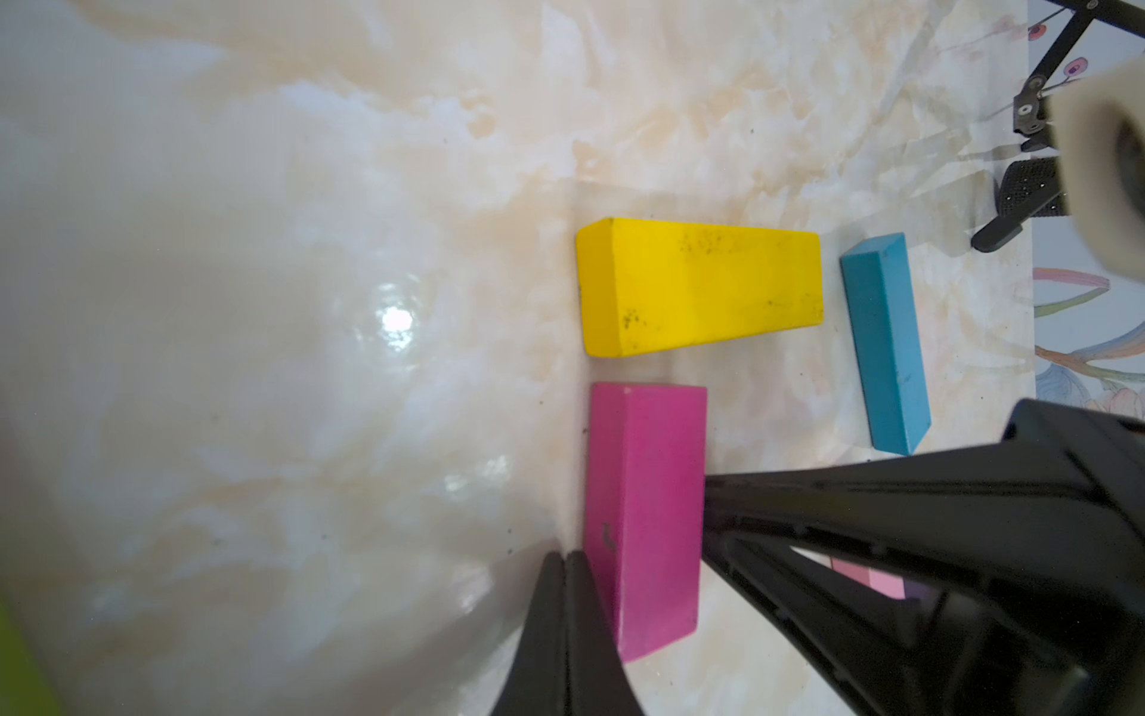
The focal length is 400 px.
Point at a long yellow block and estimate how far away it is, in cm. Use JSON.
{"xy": [700, 286], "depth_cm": 10.2}
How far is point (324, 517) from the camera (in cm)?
7.2
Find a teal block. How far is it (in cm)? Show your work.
Position in the image: (886, 342)
Edges: (854, 351), (919, 341)
Size in pixels = sqrt((919 - 854)^2 + (351 - 341)^2) = 66 px
True size: about 2.9 cm
Distance from the camera = focal length * true size / size in pixels = 400 * 2.9 / 66 = 17.6 cm
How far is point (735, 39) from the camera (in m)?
0.133
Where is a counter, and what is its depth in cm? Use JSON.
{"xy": [247, 309], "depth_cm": 6.6}
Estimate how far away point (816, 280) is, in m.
0.132
